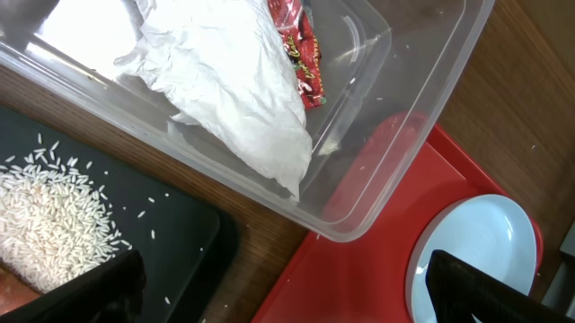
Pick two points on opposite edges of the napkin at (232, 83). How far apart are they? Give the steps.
True size ≈ 8.3 cm
Edge pixels: (202, 127), (273, 23)
Size in pixels = √((273 - 202)² + (127 - 23)²) = 126 px
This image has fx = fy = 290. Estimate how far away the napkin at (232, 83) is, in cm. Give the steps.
Depth = focal length × true size / size in pixels = 290 × 8.3 / 126 = 19.1 cm
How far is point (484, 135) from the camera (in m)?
0.328
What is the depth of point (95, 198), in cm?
20.7
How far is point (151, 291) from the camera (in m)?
0.227
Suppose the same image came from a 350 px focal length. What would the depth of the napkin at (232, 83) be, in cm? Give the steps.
Depth = focal length × true size / size in pixels = 350 × 8.3 / 126 = 23.1 cm
